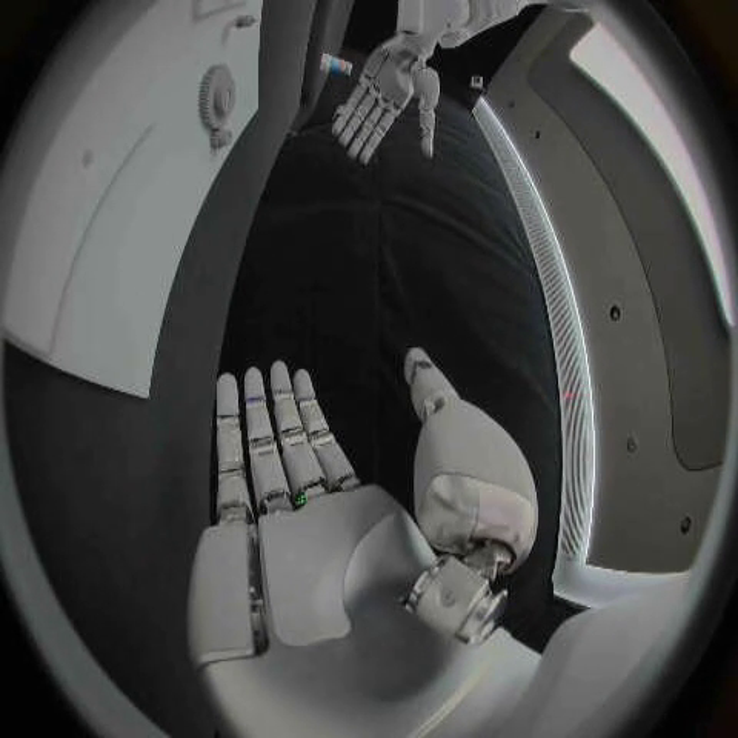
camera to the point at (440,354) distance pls 73.1 centimeters
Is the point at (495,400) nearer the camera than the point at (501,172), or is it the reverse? The point at (495,400)
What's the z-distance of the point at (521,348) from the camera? 85.4 centimeters
